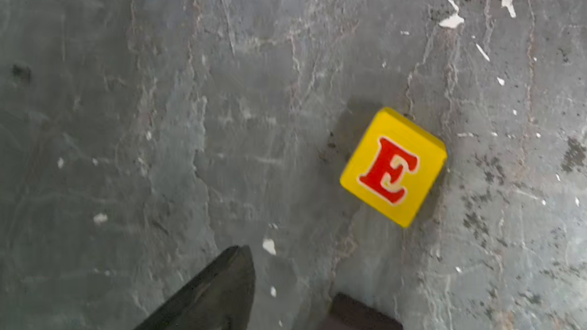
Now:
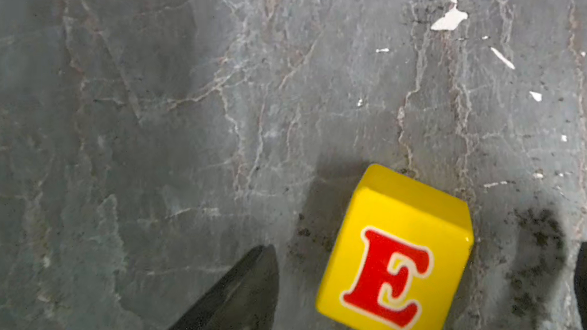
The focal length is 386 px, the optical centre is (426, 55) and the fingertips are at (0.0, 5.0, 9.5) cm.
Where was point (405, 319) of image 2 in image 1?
[396, 198]
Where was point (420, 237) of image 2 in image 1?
[413, 148]
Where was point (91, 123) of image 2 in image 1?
[200, 45]
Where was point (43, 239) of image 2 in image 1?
[149, 119]
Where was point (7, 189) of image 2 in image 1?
[132, 80]
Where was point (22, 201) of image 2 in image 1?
[140, 90]
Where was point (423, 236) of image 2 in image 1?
[416, 148]
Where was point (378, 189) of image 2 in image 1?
[391, 115]
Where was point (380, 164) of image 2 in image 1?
[391, 107]
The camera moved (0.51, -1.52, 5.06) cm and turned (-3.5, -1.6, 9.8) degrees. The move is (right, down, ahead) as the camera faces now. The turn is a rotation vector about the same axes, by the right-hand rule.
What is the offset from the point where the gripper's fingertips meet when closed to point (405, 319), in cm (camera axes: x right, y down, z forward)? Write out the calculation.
Same point in image 1: (396, 198)
Lens distortion: small
With the camera's turn undone = (396, 198) rotated by (3.5, 1.6, -9.8) degrees = (430, 174)
Disparity in y = 174 − 319 = -145 px
Pixels from centre = 174 − 55 = 119 px
Depth = (focal length × move down − pixels from centre × move ahead) ÷ disparity = (386 × (-1.52) − 119 × 5.06) ÷ (-145) = (-586.72 − 602.14) ÷ (-145) = -1188.86 ÷ (-145) = 8.2 cm
Right of the camera ≈ -0.4 cm
Down from the camera ≈ 5.3 cm
Offset = (right, down, depth) − fingertips = (-0.4, 5.3, 8.2) − (0.0, 5.0, 9.5) = (-0.4, 0.3, -1.3) cm
Would the fingertips close on that exact spot? yes
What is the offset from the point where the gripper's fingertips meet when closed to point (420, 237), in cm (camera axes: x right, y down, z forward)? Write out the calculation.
Same point in image 1: (413, 148)
Lens distortion: small
With the camera's turn undone = (413, 148) rotated by (3.5, 1.6, -9.8) degrees = (438, 123)
Disparity in y = 123 − 237 = -114 px
Pixels from centre = 123 − 55 = 68 px
Depth = (focal length × move down − pixels from centre × move ahead) ÷ disparity = (386 × (-1.52) − 68 × 5.06) ÷ (-114) = (-586.72 − 344.08) ÷ (-114) = -930.8 ÷ (-114) = 8.2 cm
Right of the camera ≈ -0.1 cm
Down from the camera ≈ 3.6 cm
Offset = (right, down, depth) − fingertips = (-0.1, 3.6, 8.2) − (0.0, 5.0, 9.5) = (-0.1, -1.4, -1.3) cm
Would the fingertips close on that exact spot? no
